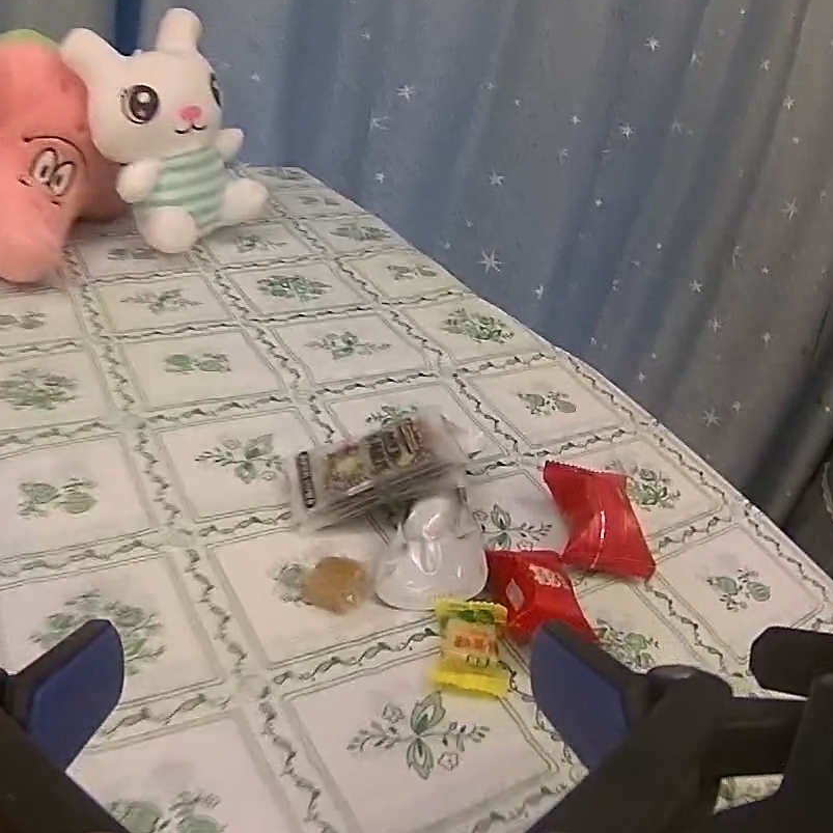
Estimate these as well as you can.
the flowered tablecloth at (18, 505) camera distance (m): 0.350
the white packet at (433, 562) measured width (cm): 4.8
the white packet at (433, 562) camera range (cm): 33.1
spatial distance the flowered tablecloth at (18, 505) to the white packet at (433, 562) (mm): 195
